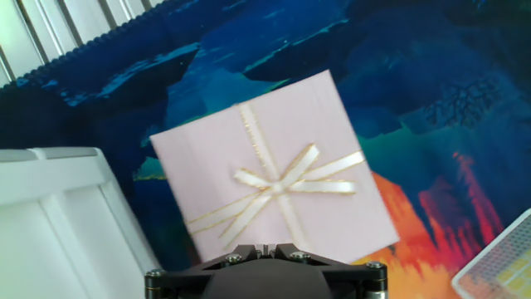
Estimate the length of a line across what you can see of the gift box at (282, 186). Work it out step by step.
Real size: about 14.7 cm
Edge pixels: (186, 226), (362, 153)
Size in pixels = sqrt((362 - 186)^2 + (226 - 153)^2) = 191 px
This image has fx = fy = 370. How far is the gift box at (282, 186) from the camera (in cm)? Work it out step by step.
Distance = focal length * real size / size in pixels = 370 * 14.7 / 191 = 28.5 cm
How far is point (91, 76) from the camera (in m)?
0.38
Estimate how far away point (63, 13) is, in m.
0.38
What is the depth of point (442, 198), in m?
0.37
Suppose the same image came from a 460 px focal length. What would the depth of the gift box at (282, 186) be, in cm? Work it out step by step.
Distance = focal length * real size / size in pixels = 460 * 14.7 / 191 = 35.4 cm
